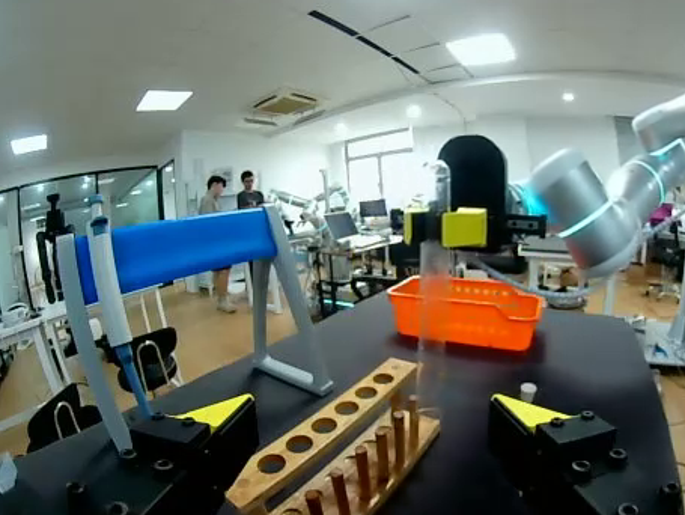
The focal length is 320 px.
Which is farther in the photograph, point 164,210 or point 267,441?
point 164,210

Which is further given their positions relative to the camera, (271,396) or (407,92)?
(407,92)

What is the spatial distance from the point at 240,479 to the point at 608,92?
4843 mm

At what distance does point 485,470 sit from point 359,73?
387.9 centimetres

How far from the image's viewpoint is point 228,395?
1.443 ft

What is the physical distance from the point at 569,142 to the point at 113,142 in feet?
23.639

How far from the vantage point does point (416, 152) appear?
219.98 inches

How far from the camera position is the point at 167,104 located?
3.164 metres

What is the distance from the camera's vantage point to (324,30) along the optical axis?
7.565 ft

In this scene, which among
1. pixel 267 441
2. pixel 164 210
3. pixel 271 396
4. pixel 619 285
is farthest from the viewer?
pixel 164 210

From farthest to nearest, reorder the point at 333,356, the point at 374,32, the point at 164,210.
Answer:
the point at 164,210 > the point at 374,32 > the point at 333,356

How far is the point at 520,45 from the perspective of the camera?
90.92 inches

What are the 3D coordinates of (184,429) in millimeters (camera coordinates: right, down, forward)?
(-52, 53, 82)

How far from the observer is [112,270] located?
9.28 inches

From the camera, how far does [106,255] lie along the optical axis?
0.764ft

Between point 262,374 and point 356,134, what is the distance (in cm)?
600.1

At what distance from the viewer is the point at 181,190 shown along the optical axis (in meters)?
4.472

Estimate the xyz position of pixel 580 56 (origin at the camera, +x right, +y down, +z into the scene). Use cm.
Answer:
(239.6, -221.8, 215.4)

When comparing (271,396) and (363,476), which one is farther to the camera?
(271,396)

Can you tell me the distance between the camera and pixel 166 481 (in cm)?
6.3

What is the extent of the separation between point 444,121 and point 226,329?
15.650 feet

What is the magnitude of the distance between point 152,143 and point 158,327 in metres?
3.365

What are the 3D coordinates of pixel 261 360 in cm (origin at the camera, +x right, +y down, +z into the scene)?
(-14.2, 17.4, 51.8)
